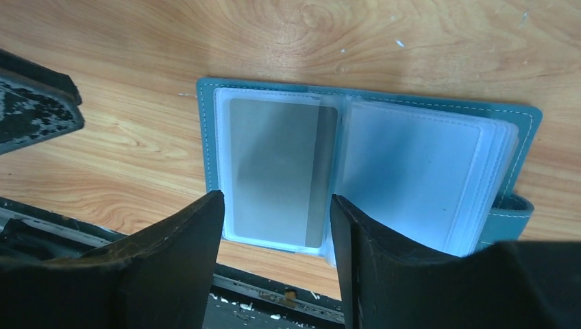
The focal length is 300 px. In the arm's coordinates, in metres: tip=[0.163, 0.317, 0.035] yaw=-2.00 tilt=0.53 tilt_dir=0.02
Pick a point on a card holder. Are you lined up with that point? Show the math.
Card holder: at (277, 205)
Going straight down, the gripper lands at: (282, 187)
Offset right in the image ≈ -0.004 m
Offset up in the image ≈ -0.012 m
Image right, in the arm's axes = (cos(yaw), sin(yaw)) = (cos(-2.00), sin(-2.00)) = (-0.416, -0.909)
Image up, in the arm's axes = (-sin(yaw), cos(yaw)) = (0.909, -0.416)
Move = offset right × image right + offset up × image up = -0.004 × (-0.416, -0.909) + (-0.012) × (0.909, -0.416) = (-0.009, 0.009) m
New position = tip + move = (0.163, 0.317) + (-0.009, 0.009) = (0.154, 0.326) m
Length of the move = √((-0.009)² + 0.009²) = 0.013 m
Lined up (within 0.02 m)? 0.013 < 0.02, so yes
